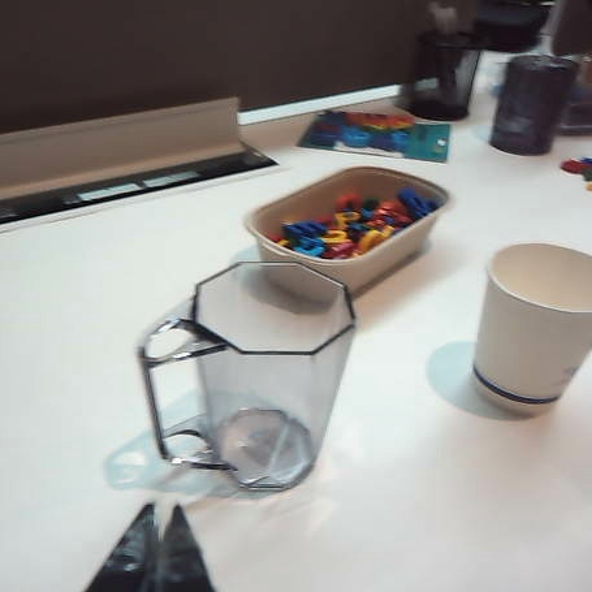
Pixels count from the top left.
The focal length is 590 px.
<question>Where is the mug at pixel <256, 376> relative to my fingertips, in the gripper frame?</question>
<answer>Move the gripper 2.5 cm to the right, 8.2 cm down and 14.9 cm forward.</answer>
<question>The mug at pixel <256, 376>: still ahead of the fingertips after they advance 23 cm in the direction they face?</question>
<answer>nope</answer>
